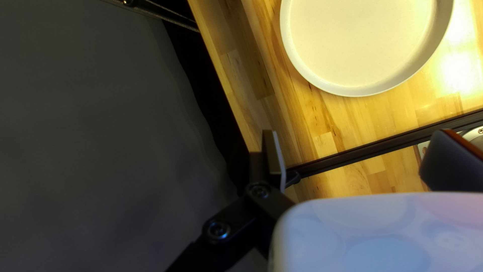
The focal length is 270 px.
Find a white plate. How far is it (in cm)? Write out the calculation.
Position in the image: (361, 42)
Opposite edges: (285, 48), (436, 48)
Size in the image = 436 - 285 = 151 px
Physical size ≈ 22.5 cm
Depth = focal length × physical size / size in the image = 270 × 22.5 / 151 = 40.2 cm
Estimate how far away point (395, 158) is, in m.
0.481
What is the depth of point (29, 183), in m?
0.293
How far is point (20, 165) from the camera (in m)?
0.291
